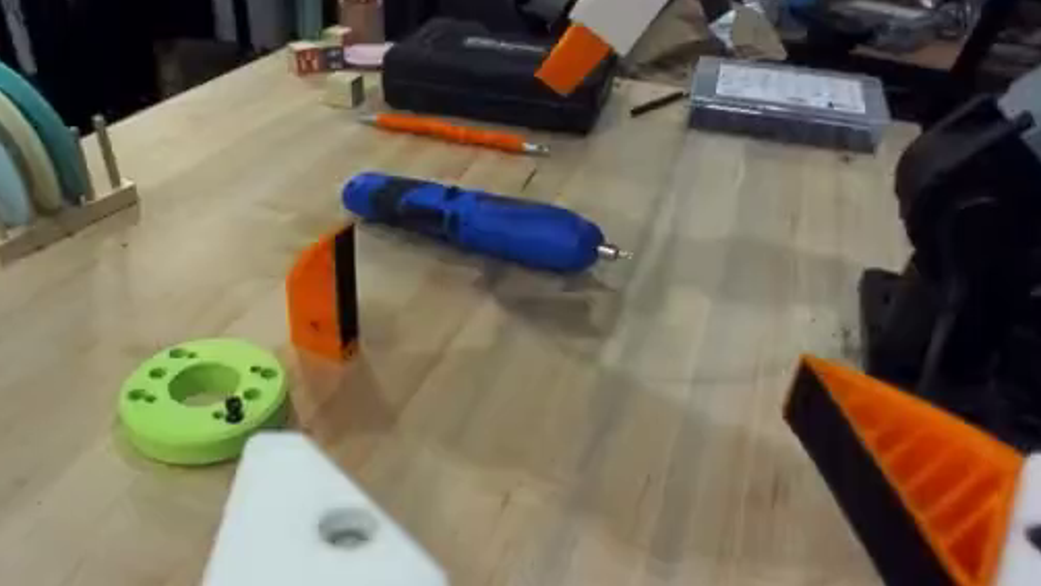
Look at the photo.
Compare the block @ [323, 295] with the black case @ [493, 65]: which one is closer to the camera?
the block
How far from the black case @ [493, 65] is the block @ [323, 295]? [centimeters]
43.8 centimeters
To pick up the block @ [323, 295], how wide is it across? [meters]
0.042 meters
